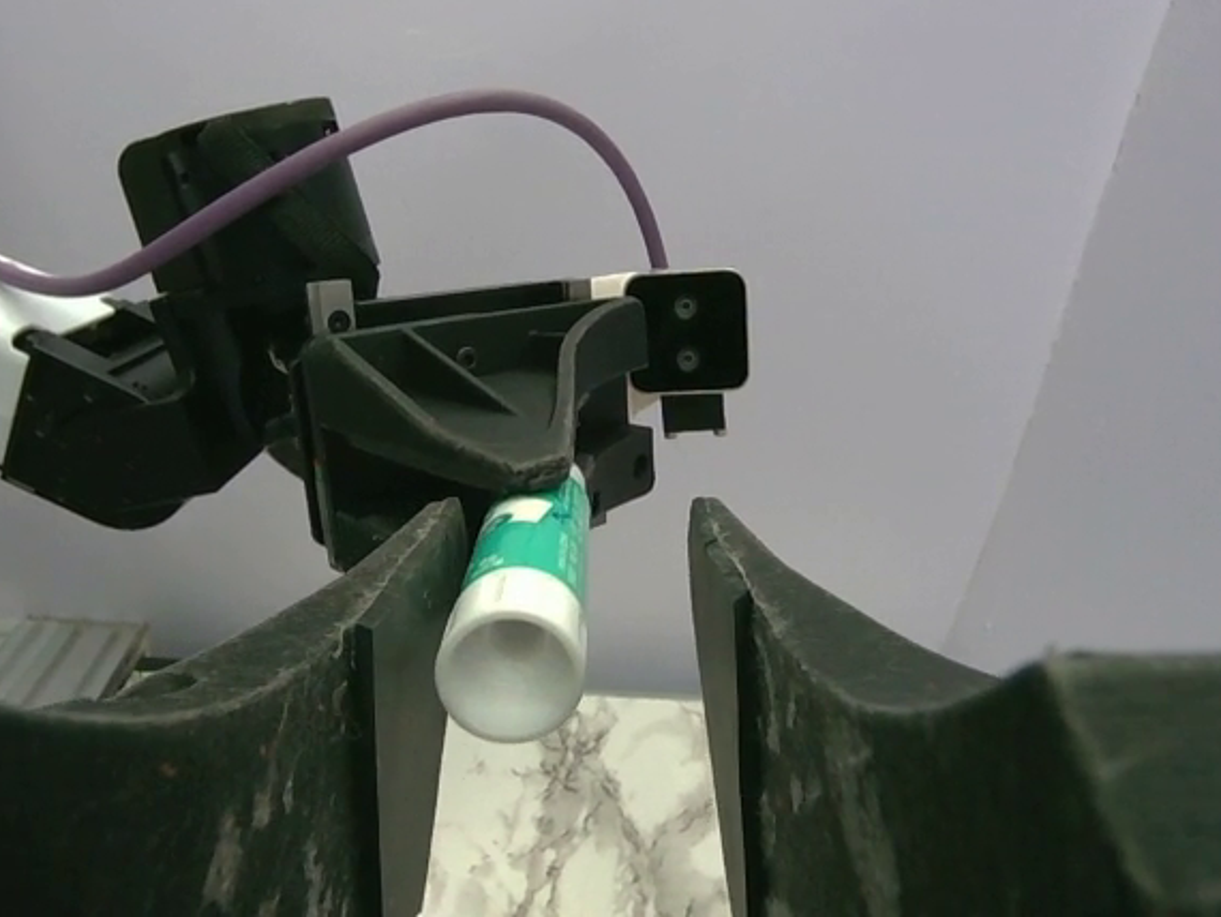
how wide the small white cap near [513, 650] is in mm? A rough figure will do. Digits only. 18
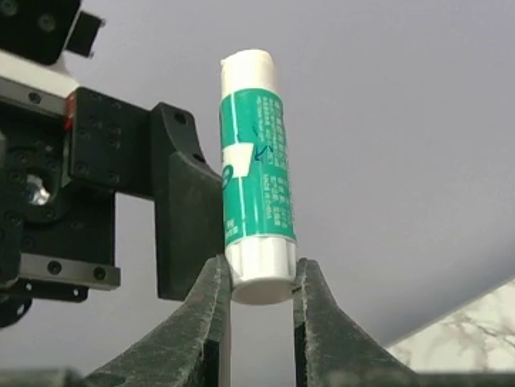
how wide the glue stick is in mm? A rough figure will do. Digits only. 18
